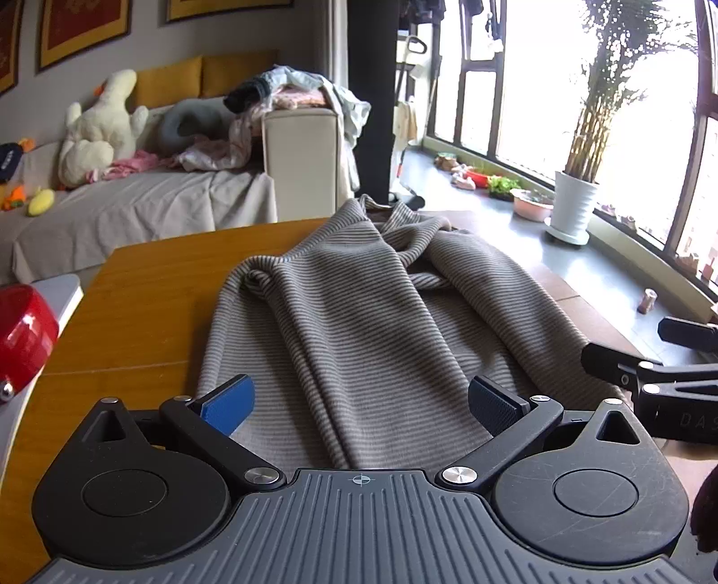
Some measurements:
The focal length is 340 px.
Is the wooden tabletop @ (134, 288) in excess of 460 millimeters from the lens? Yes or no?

no

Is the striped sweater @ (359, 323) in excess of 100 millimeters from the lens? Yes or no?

yes

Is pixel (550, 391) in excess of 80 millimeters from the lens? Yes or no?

yes

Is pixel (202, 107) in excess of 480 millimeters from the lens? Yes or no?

yes

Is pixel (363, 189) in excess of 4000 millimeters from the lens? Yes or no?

no

